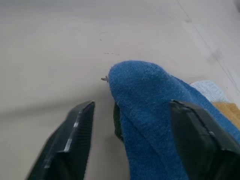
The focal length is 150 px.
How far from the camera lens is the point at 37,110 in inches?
4.57

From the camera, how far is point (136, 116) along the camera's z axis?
0.11 m

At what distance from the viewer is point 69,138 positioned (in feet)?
0.21

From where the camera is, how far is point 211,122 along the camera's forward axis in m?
0.07

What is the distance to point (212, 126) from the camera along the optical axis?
0.06m

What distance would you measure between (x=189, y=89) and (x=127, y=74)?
0.234 ft

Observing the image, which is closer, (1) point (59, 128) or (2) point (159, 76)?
(1) point (59, 128)

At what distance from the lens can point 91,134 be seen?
93mm

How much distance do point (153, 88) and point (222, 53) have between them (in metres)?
0.24

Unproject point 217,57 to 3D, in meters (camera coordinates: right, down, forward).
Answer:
(0.174, -0.056, 0.257)

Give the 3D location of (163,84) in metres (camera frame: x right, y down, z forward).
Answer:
(0.036, -0.004, 0.114)

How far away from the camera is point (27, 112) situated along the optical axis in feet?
0.37

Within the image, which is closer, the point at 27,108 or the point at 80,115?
the point at 80,115

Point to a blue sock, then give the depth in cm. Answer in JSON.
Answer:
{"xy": [157, 113], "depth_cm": 10.8}

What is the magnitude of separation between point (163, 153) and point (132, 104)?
0.04 m

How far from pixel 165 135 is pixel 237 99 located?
0.636 feet

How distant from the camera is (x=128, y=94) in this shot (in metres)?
0.12
